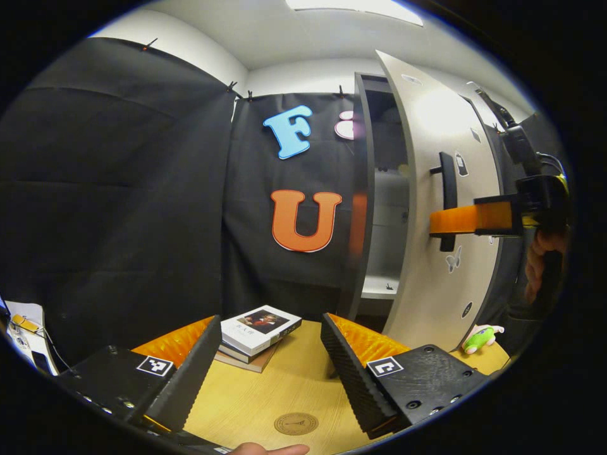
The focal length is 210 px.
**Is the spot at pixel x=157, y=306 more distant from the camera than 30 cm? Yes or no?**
Yes

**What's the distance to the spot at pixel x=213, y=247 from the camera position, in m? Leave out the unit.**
0.841

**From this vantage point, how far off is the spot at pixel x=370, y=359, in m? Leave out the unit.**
0.082

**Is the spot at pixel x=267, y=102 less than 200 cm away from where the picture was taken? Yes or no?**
Yes

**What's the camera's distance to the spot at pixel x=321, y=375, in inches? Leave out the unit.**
16.9

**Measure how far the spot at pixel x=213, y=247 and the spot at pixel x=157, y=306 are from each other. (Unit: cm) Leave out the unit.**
39.8

